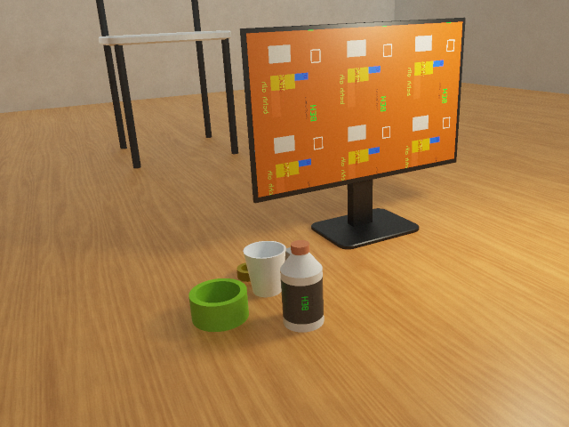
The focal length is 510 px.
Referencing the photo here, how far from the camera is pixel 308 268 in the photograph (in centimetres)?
80.6

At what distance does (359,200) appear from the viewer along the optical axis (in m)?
1.209

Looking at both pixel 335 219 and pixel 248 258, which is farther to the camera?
pixel 335 219

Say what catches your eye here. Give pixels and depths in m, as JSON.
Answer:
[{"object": "monitor", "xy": [351, 113], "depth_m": 1.118}, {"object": "cup", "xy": [265, 268], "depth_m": 0.918}, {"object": "bottle", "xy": [301, 289], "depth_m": 0.807}]

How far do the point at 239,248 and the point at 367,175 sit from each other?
33.9 centimetres

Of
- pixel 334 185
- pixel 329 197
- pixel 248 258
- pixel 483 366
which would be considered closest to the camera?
pixel 483 366

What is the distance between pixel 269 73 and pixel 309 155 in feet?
0.639

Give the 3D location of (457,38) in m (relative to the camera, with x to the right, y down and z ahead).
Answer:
(0.402, -0.406, 1.186)

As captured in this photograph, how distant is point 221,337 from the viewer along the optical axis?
0.833 m

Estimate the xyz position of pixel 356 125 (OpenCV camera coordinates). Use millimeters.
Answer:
(158, -193, 1133)

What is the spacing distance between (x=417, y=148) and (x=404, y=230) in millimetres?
206

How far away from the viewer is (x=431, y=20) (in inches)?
44.93

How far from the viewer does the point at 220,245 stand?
1.189 metres

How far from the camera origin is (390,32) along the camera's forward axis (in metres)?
1.103

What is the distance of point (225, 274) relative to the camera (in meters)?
1.046

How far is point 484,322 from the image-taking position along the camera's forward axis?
830mm

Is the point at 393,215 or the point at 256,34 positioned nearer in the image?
the point at 256,34

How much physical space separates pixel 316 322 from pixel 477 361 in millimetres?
250
